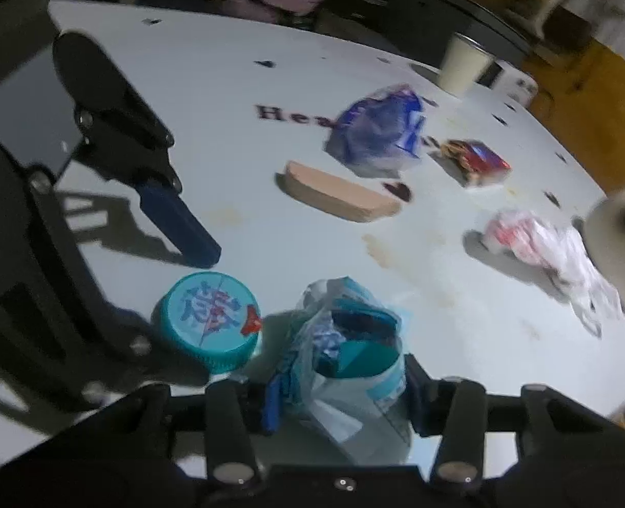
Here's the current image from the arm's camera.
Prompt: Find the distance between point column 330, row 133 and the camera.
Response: 35.7 centimeters.

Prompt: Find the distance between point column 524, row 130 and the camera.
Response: 64.8 centimeters.

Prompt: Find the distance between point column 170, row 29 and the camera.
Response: 44.8 centimeters.

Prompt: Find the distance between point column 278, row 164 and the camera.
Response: 29.5 centimeters.

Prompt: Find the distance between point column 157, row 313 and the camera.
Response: 17.9 centimeters.

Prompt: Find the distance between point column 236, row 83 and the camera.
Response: 37.5 centimeters.

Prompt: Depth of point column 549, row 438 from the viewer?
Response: 5.7 centimeters.

